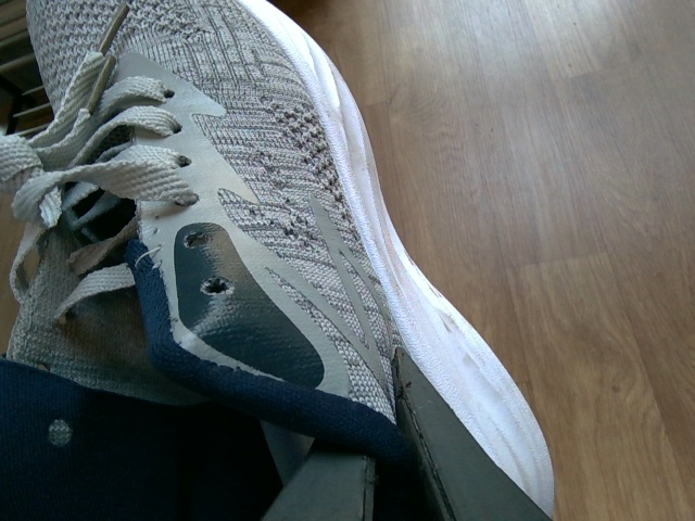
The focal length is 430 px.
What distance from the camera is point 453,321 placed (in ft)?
0.462

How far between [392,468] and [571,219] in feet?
1.760

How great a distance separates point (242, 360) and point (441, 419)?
0.114ft

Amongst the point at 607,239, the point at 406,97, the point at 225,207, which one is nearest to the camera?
the point at 225,207

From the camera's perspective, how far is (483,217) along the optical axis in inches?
21.89

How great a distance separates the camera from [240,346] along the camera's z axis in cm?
6.4

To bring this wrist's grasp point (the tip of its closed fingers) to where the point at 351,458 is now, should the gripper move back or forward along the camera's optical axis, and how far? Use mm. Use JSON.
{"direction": "back", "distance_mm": 36}

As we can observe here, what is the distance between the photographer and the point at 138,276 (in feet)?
0.240

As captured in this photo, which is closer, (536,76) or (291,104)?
(291,104)

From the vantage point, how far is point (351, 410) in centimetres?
6.3

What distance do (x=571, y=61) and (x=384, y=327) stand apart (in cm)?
67.4

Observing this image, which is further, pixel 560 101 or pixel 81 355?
pixel 560 101

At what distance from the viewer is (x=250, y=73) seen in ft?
0.405

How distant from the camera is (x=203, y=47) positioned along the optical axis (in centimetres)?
12.5

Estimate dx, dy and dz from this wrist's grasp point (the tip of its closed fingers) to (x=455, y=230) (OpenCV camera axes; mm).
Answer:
(132, -68, 460)

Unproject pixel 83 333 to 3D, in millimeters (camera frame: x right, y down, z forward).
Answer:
(-60, 15, 97)

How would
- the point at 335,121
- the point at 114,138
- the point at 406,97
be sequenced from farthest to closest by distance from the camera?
the point at 406,97
the point at 335,121
the point at 114,138

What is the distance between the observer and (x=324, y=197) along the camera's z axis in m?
0.109

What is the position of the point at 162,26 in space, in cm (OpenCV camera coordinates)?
(-5.5, -7.2, 12.8)

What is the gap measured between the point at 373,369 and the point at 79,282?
0.070m

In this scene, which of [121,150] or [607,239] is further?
[607,239]

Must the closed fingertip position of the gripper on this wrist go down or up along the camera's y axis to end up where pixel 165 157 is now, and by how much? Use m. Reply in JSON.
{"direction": "up", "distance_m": 0.045}

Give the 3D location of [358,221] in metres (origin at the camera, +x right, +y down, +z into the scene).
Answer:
(0.003, -0.013, 0.130)

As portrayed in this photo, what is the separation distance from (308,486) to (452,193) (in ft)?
1.825

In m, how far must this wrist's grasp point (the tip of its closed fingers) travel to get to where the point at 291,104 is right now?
0.077

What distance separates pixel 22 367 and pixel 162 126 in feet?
0.192

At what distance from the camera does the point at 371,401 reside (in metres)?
0.076
